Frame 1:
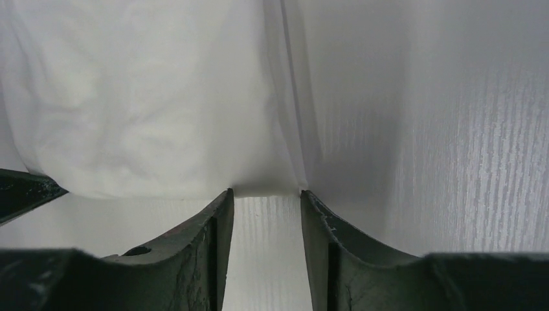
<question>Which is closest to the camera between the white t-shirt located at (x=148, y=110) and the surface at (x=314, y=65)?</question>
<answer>surface at (x=314, y=65)</answer>
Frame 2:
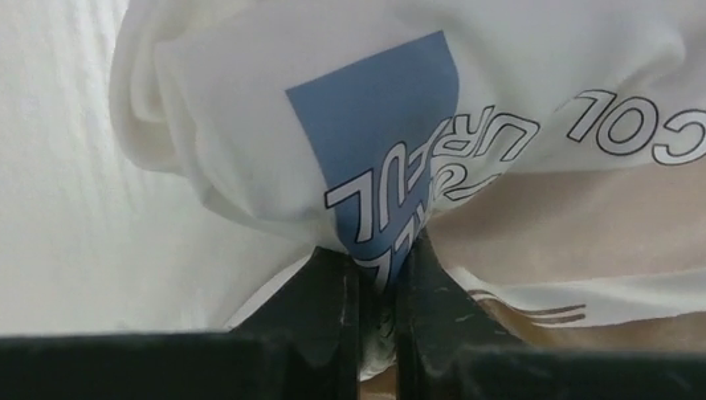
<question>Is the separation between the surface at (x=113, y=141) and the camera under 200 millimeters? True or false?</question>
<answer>True</answer>
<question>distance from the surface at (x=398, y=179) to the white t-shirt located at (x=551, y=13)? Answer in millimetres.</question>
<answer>51</answer>
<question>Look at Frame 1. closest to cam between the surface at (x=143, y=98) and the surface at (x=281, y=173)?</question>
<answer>surface at (x=281, y=173)</answer>
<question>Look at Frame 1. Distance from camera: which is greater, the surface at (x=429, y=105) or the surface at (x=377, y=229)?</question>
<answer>surface at (x=377, y=229)</answer>
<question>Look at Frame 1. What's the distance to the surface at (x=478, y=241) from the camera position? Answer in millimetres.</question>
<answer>118</answer>
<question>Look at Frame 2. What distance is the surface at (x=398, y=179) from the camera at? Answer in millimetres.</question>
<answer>108</answer>
